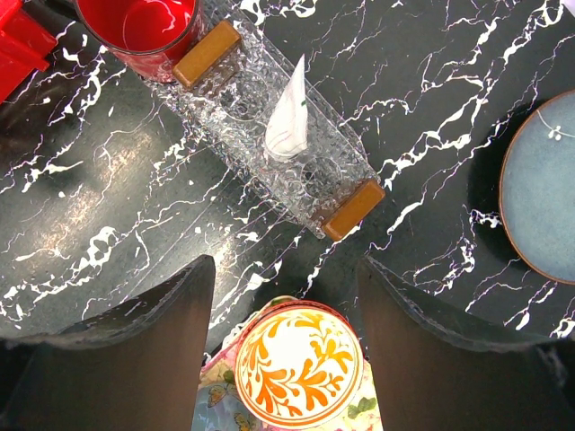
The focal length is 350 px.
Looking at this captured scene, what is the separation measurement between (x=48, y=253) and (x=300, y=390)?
285 millimetres

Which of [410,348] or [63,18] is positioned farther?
[63,18]

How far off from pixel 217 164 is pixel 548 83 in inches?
14.72

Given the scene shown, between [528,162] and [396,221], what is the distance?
0.158 meters

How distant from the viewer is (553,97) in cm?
36.2

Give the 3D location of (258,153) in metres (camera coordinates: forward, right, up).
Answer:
(0.291, -0.027, 0.055)

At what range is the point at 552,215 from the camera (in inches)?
15.45

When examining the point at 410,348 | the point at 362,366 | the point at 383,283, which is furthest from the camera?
the point at 362,366

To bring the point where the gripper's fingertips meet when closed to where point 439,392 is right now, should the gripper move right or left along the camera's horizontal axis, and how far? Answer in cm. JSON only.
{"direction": "right", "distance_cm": 3.1}

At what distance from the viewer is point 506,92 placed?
382 mm

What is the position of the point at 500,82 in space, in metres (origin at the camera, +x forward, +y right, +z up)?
(0.380, 0.229, 0.150)

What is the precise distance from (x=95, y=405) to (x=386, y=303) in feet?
0.244

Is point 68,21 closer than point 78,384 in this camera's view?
No

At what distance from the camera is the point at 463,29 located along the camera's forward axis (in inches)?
14.58

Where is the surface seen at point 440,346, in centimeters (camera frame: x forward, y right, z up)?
(6.7, 2.9, -2.4)

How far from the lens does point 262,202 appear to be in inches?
14.40

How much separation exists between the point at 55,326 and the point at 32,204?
0.412 feet

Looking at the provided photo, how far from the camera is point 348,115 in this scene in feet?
1.201

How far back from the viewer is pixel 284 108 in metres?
0.222

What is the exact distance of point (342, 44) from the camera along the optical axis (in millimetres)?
359

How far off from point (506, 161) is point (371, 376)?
27.3 cm

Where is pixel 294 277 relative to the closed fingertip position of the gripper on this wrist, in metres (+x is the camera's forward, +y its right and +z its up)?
(0.228, 0.005, -0.043)

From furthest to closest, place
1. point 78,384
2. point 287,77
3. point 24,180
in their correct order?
point 24,180, point 287,77, point 78,384

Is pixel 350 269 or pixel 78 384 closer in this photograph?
pixel 78 384

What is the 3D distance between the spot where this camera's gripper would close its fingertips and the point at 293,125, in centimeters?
9.3

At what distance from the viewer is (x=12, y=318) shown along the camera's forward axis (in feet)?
1.150

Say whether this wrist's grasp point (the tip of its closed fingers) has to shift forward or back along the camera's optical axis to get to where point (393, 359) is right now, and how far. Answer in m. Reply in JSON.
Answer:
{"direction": "back", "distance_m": 0.052}
